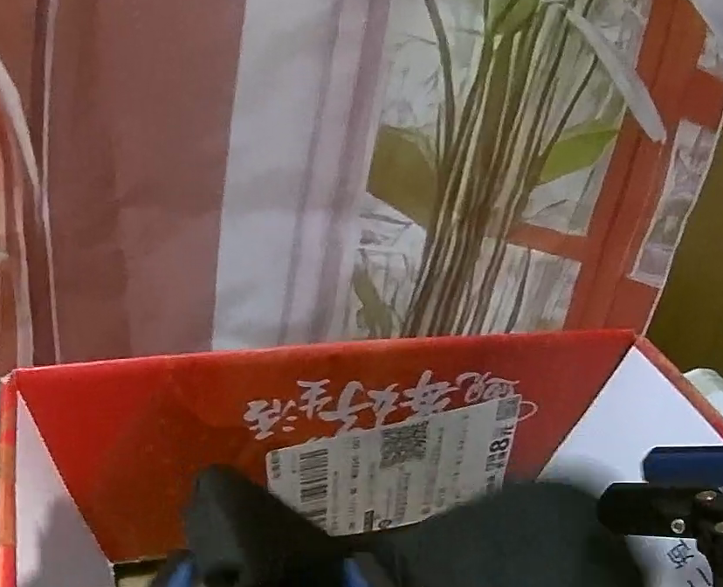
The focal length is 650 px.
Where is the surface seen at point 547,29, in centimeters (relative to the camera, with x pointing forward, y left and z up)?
(39.9, -12.6, 17.8)

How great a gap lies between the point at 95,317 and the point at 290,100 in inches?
7.62

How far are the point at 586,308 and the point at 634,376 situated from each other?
0.705 feet

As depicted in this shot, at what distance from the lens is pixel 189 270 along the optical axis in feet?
1.38

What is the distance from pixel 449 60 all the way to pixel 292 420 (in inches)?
10.02

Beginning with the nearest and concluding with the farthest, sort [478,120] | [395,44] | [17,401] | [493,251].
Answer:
[17,401] → [395,44] → [478,120] → [493,251]

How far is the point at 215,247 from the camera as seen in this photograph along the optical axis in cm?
41.8

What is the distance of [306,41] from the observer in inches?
14.34

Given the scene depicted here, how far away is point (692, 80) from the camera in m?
0.45

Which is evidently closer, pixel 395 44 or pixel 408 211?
pixel 395 44

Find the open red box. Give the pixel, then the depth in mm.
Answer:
(148, 451), 245 mm

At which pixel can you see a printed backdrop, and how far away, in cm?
(148, 127), 36.1 cm

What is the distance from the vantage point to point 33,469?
0.649ft

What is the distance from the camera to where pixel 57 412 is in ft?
0.72

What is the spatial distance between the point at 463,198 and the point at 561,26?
0.465 feet

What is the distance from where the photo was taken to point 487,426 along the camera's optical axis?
12.36 inches

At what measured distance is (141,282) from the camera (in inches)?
16.30

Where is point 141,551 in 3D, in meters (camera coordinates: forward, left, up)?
(0.269, 0.100, -0.117)

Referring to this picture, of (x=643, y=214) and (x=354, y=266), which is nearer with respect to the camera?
(x=354, y=266)
